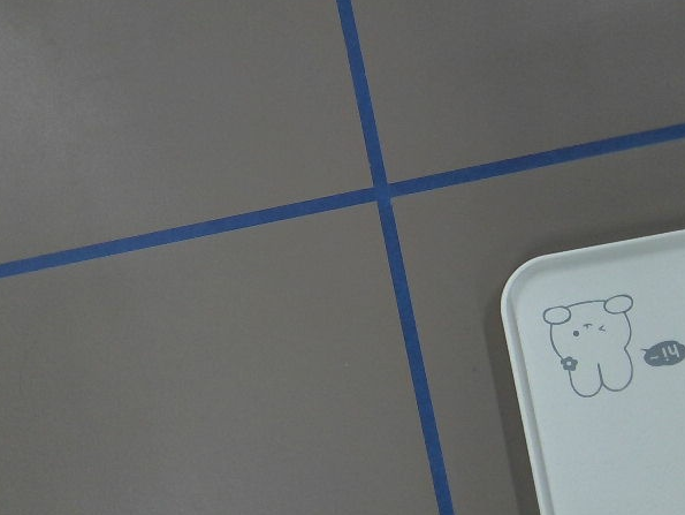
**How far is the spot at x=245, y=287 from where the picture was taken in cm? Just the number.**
37.7

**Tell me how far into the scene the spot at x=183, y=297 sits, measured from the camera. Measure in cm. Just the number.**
37.9

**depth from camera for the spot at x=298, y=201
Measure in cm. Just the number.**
37.7

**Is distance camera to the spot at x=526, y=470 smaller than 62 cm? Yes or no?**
Yes

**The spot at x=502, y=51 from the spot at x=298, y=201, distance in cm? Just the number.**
17.5

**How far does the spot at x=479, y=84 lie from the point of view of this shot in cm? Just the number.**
37.3

